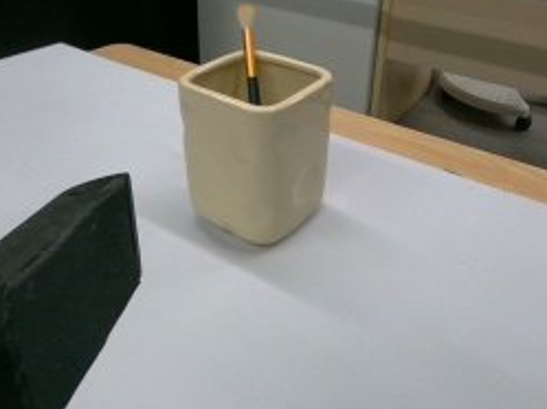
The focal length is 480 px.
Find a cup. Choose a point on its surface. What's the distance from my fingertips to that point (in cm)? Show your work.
Where the fingertips would meet: pixel (348, 190), depth ≈ 11.2 cm
Cup: pixel (258, 146), depth ≈ 27.6 cm
Ahead = object depth − fingertip depth = 27.6 − 11.2 = 16.4 cm
Right of the fingertips ≈ -3.9 cm
Down from the fingertips ≈ -1.6 cm
Straight-line distance = √(ahead² + right² + down²) = √(16.4² + (-3.9)² + (-1.6)²) = 16.9 cm
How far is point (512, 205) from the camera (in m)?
0.381
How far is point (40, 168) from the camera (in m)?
0.397
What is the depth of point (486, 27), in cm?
132.7
